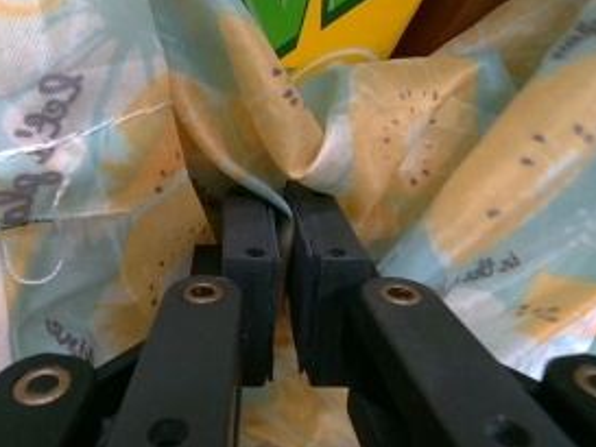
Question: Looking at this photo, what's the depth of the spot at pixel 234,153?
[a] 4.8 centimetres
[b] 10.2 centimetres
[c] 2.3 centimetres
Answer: [b]

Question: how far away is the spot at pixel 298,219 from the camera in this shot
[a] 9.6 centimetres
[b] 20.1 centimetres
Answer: [a]

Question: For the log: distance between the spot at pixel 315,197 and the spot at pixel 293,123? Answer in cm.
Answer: 1.8 centimetres

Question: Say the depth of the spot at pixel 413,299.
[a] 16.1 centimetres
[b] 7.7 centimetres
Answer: [b]

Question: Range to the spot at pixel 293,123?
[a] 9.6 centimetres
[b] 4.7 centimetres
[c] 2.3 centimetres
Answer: [a]

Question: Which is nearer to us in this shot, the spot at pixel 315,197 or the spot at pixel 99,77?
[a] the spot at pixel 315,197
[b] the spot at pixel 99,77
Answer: [b]

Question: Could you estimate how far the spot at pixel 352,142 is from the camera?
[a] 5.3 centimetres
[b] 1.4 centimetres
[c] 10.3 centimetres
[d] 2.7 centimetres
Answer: [c]

